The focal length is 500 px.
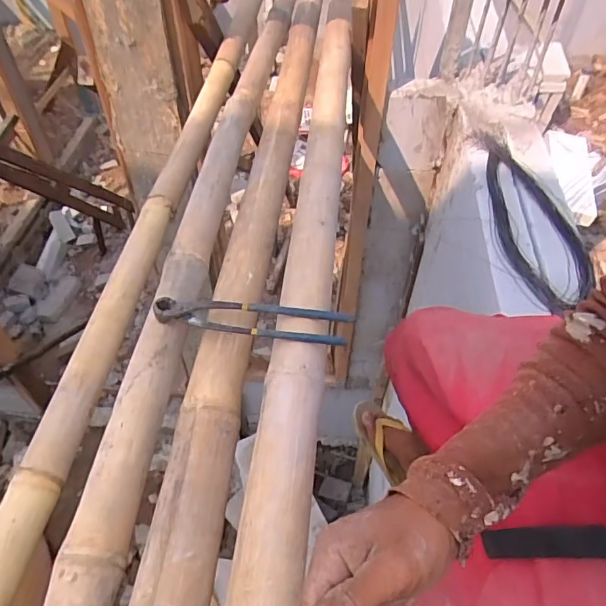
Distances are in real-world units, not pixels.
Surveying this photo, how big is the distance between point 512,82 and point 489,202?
1.303 feet

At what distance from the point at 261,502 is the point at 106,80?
41.53 inches

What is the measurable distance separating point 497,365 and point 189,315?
356mm

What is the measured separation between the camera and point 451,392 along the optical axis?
1.954ft

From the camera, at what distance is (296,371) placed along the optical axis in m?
0.52

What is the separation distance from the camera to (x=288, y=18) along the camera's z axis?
1199mm

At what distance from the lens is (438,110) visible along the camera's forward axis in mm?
1154

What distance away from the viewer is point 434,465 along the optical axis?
12.71 inches

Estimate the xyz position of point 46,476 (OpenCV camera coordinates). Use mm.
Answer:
(-250, 169, 490)

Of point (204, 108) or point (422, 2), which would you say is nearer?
point (204, 108)

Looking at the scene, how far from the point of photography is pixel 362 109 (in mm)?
1164

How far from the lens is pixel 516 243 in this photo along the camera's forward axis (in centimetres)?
81.0

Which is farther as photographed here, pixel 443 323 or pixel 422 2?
pixel 422 2

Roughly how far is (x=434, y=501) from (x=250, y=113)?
0.75 meters

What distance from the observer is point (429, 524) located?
294 millimetres

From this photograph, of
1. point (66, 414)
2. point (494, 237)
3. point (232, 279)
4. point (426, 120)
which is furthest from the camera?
point (426, 120)

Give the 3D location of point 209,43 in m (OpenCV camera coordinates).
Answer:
(-0.216, -0.602, 1.170)

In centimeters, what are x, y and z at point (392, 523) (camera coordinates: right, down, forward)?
(5.2, 12.9, 29.4)

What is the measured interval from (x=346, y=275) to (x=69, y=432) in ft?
3.72

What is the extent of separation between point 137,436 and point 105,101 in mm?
978

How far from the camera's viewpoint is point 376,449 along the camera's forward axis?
1.08 m

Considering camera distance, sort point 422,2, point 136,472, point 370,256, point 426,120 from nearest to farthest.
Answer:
1. point 136,472
2. point 426,120
3. point 370,256
4. point 422,2
